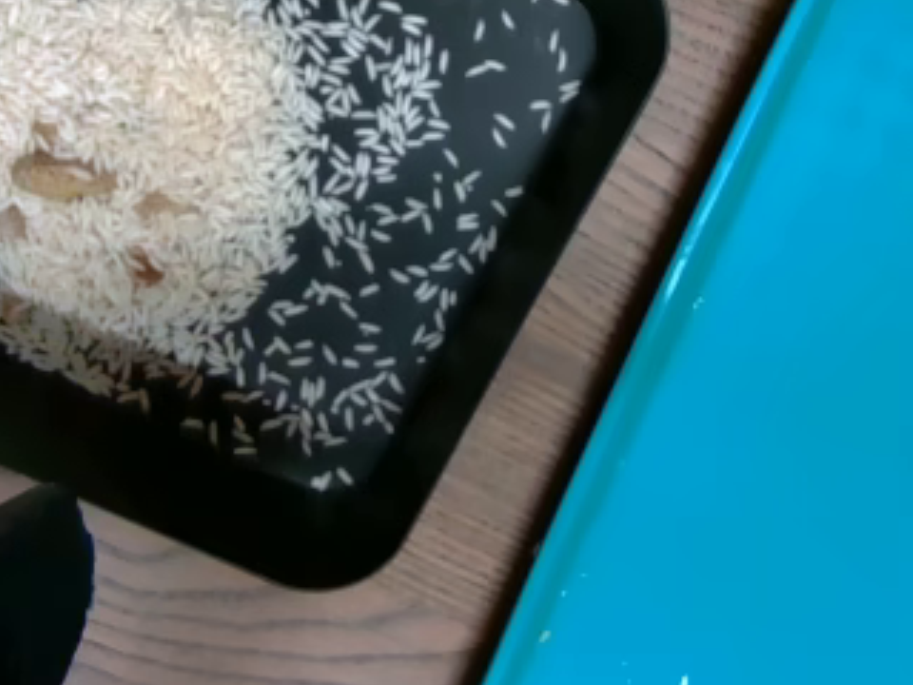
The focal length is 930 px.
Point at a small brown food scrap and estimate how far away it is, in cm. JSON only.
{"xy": [55, 178], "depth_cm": 25.2}
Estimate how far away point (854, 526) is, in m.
0.302
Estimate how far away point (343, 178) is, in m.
0.264
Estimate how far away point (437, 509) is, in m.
0.284
